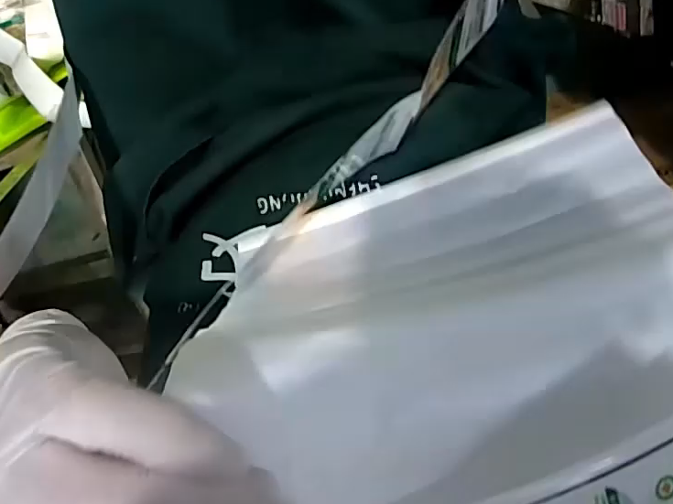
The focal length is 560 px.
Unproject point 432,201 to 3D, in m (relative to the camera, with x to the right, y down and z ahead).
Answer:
(0.046, -0.023, 0.268)

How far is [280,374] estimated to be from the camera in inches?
6.42

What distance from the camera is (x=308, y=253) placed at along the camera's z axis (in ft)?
0.904

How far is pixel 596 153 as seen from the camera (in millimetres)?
251

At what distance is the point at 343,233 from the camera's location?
0.905 ft

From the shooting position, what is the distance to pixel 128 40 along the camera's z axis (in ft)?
1.395

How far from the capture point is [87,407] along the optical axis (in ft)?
0.323

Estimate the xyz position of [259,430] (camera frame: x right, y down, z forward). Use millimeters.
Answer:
(-19, 51, 153)

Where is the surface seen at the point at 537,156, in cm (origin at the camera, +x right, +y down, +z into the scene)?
(9.9, -4.1, 25.9)

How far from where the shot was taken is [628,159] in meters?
0.246

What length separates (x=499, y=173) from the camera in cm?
26.2

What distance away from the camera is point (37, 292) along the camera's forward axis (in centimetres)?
100.9
